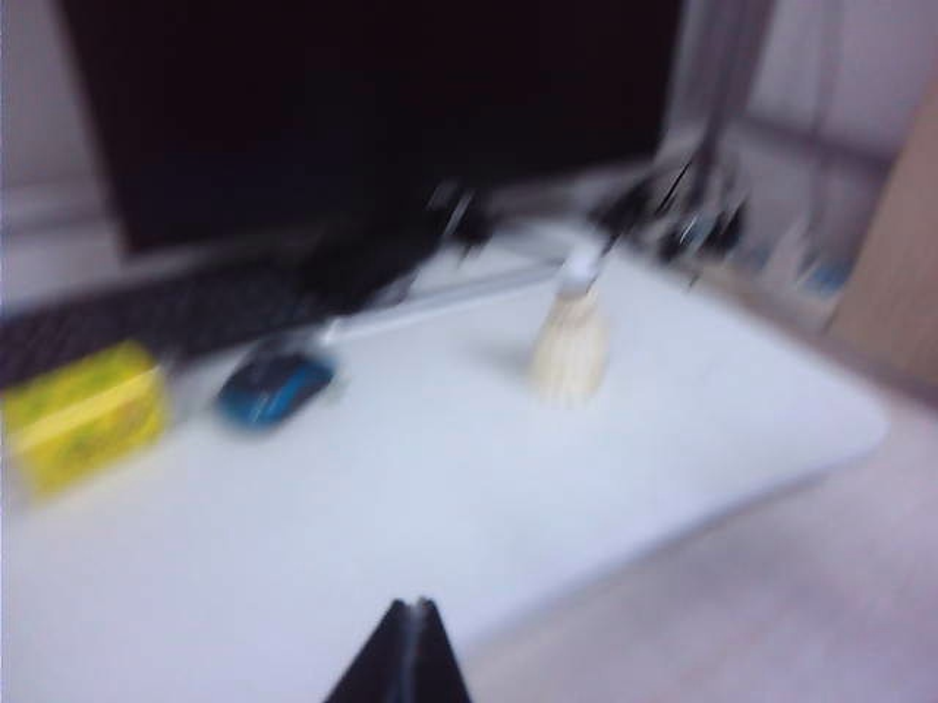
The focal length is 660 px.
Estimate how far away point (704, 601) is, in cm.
44.7
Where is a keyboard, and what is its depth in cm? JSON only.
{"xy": [191, 315], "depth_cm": 55.7}
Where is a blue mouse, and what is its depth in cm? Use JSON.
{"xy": [266, 391], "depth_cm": 47.4}
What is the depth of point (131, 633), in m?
0.350
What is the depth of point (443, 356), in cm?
57.0
